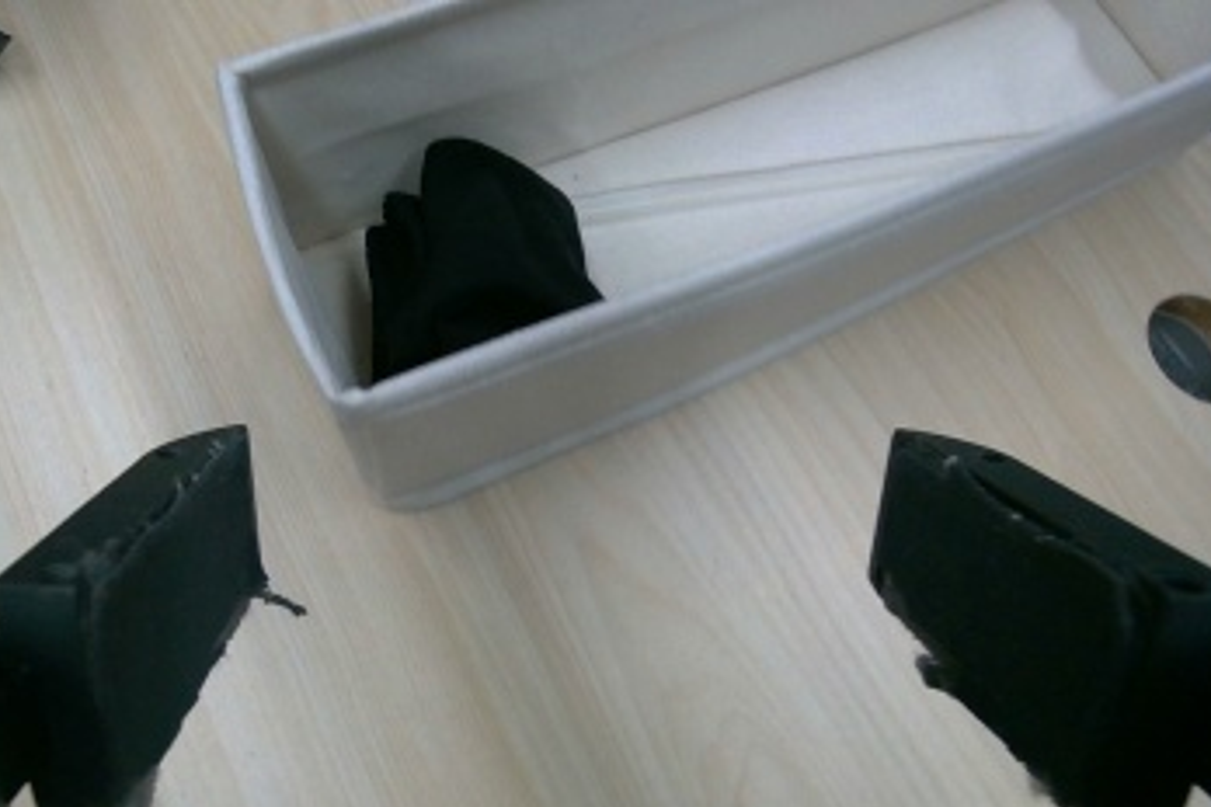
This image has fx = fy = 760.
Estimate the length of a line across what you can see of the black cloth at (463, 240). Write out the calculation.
True size ≈ 7.5 cm
Edge pixels: (372, 274), (567, 202)
Apparent size = √((567 − 372)² + (274 − 202)²) = 208 px
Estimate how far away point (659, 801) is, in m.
0.241
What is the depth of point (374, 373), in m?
0.266
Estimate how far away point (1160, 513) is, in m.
0.286
